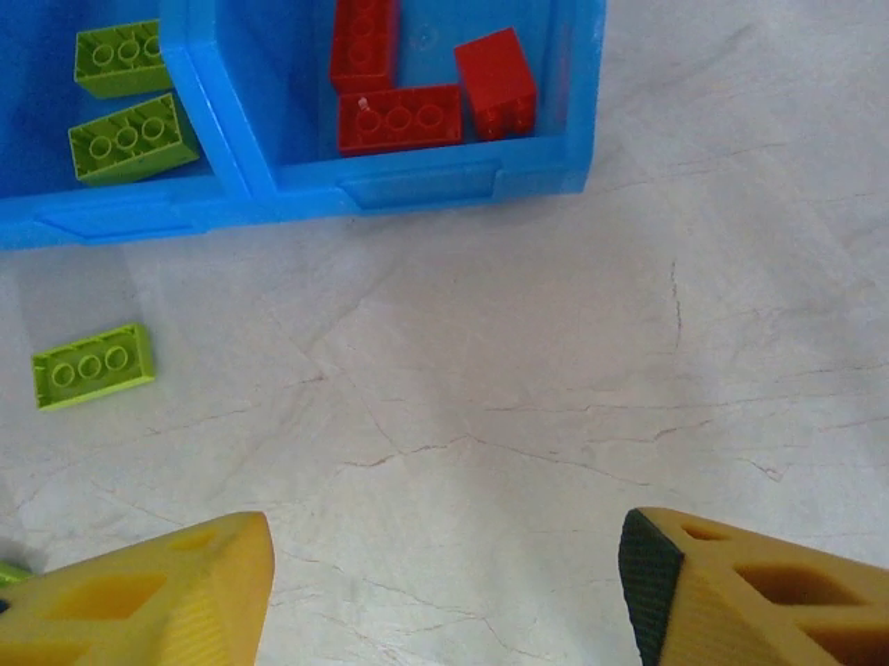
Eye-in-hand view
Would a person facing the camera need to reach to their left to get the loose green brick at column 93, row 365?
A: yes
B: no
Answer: B
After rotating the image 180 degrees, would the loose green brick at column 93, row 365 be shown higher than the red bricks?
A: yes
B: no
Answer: A
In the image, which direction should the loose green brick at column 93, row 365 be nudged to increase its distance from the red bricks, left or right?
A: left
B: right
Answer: A
